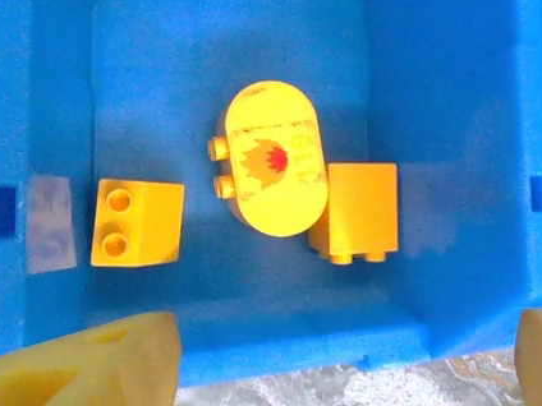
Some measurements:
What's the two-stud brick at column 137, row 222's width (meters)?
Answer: 0.03 meters
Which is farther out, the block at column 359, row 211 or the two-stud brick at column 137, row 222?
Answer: I think the block.
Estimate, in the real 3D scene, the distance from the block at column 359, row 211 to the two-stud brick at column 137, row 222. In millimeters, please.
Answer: About 89 millimeters apart.
